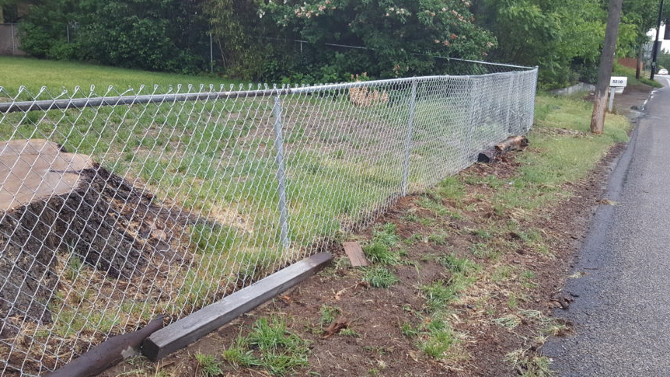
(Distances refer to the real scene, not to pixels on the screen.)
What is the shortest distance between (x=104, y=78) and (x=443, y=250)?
10.9 meters

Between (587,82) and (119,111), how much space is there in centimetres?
2872

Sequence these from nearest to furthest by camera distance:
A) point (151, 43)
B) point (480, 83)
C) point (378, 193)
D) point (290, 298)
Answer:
point (290, 298)
point (378, 193)
point (480, 83)
point (151, 43)

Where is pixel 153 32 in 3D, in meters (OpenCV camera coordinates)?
(-5.54, -4.77, 16.83)

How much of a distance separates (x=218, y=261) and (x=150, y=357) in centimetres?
99

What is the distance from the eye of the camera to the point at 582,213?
650 cm

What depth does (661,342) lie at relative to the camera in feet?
11.8

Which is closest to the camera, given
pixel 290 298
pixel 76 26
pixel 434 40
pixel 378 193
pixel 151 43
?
pixel 290 298

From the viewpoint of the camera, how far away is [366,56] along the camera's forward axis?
13551 mm

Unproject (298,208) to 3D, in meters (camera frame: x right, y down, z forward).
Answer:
(-0.34, 0.19, 5.14)

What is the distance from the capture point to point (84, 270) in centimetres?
348

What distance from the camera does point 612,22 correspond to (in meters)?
12.4

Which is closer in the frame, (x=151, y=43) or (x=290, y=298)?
(x=290, y=298)

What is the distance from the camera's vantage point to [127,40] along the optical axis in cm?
1732

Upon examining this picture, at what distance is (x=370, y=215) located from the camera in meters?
5.45

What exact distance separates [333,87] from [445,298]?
186cm

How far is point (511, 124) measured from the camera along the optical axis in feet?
36.3

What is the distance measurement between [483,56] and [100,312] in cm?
1454

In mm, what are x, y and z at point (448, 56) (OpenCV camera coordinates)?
(2868, -3326, 13753)

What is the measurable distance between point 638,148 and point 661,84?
34.0m

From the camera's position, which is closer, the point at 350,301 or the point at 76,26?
the point at 350,301

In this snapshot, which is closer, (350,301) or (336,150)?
(350,301)

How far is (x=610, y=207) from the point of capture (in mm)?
6768
